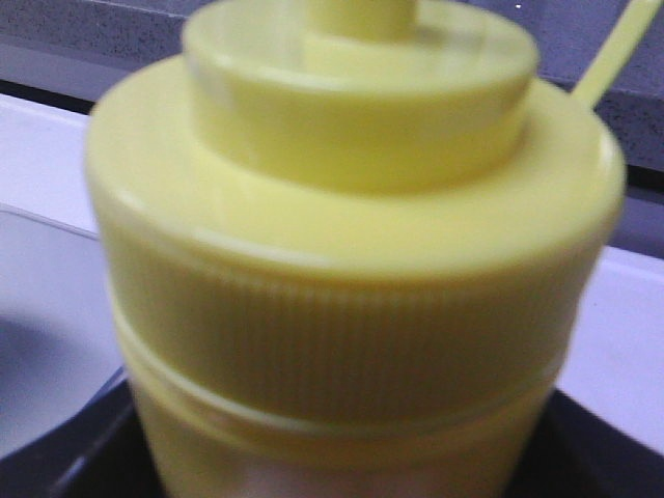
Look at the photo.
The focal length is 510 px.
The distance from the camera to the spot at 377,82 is 0.05 m.
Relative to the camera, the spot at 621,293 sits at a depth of 0.29 m.
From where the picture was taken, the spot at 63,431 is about 0.08 m away.
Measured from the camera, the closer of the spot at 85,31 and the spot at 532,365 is the spot at 532,365.
